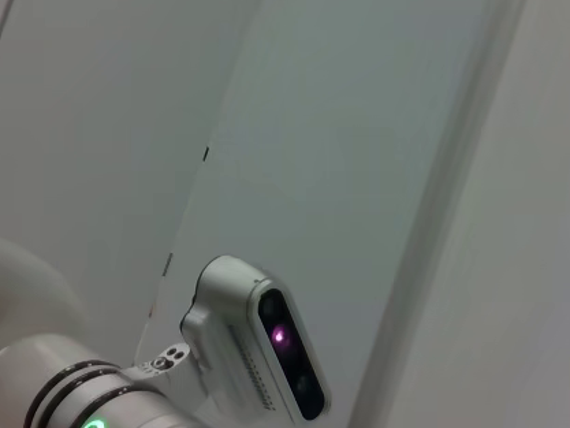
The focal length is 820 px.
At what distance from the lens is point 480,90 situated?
1278 mm

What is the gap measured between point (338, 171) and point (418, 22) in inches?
10.55

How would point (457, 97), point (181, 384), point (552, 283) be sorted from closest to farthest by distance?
point (181, 384) < point (552, 283) < point (457, 97)

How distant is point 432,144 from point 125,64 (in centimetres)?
51.4

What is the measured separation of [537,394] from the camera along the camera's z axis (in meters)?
0.835

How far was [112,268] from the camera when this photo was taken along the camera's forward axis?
1354mm

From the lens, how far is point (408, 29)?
1300mm

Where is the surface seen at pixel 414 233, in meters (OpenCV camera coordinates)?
(0.204, 0.030, 1.292)

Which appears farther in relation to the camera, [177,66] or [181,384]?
[177,66]

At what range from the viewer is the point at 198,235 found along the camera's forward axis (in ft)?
4.382

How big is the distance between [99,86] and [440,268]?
62.4cm

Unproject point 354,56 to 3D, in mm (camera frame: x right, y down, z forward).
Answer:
(111, -251, 1310)

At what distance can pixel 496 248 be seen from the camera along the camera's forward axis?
1029mm

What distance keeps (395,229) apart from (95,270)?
0.489 metres

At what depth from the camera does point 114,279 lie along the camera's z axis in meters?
1.353

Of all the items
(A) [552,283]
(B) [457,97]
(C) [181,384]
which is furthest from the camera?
(B) [457,97]

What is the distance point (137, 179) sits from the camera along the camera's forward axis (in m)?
1.352

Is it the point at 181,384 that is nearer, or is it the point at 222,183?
the point at 181,384

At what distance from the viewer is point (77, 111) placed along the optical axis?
4.479ft

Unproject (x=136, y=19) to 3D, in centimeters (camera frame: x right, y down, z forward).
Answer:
(-24.2, -31.7, 135.7)

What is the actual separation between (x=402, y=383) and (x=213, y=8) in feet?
2.167

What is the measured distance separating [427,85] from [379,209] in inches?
8.28

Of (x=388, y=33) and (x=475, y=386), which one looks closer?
(x=475, y=386)
